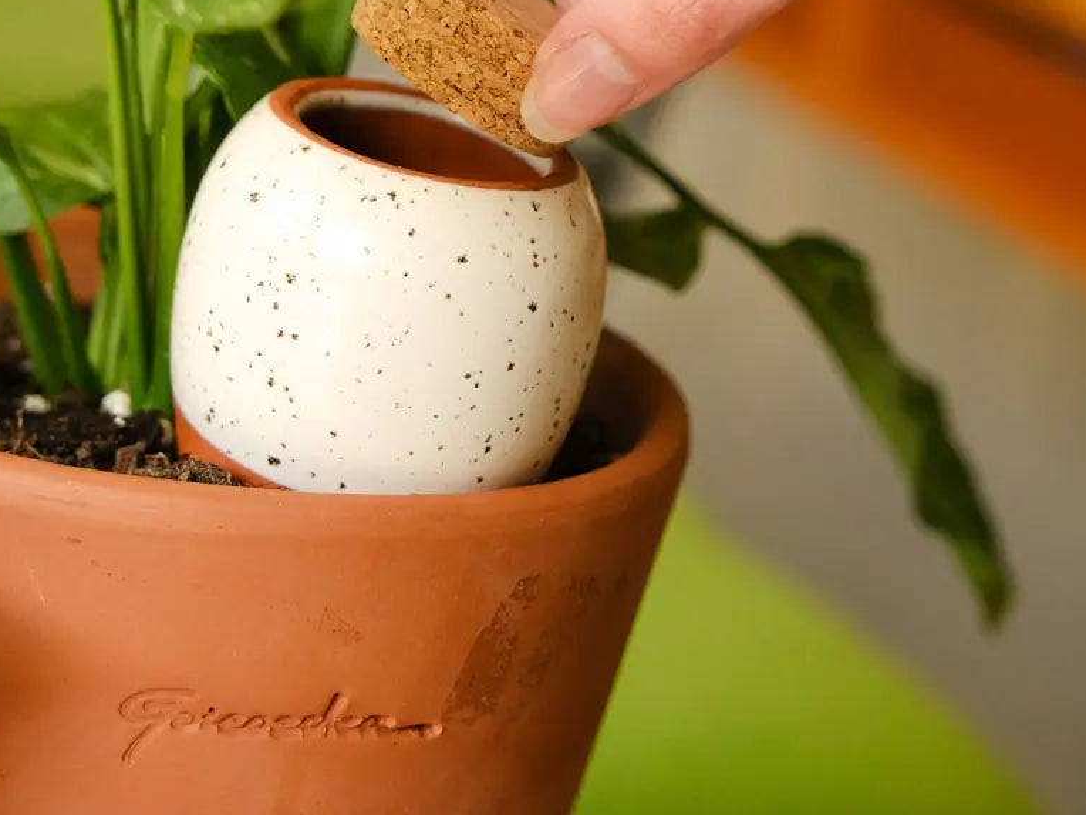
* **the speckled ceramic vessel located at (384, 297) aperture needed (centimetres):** 6.0
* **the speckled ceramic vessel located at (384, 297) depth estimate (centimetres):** 37.7
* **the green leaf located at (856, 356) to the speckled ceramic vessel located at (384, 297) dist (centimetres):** 11.7
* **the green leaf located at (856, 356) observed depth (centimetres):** 46.5
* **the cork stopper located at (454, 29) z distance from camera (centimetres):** 38.5
